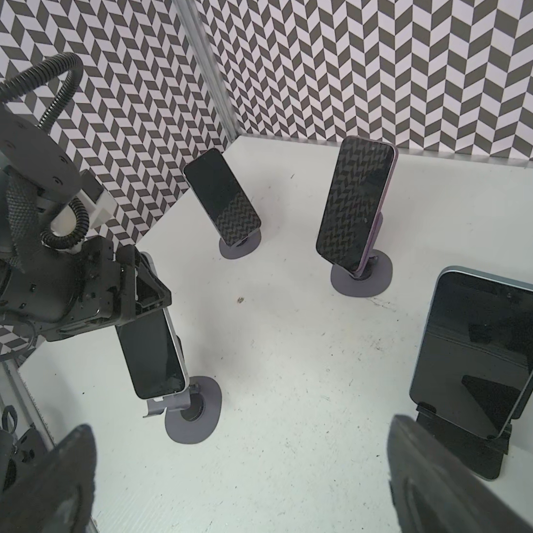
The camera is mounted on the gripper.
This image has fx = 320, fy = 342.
If a caption for this image read 'the black smartphone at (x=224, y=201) is on the right, the phone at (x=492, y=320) is on the left', would the caption contain an error?
yes
If the phone were moved to the other side of the black smartphone, which way would it travel in the picture, right or left?
left
If this photo were rotated 180 degrees, which would then sit nearer the bottom edge, the phone or the black smartphone?
the black smartphone
To make 'the phone is ___ the camera than the black smartphone' true, which would you put in the blank, closer to or farther from?
closer to
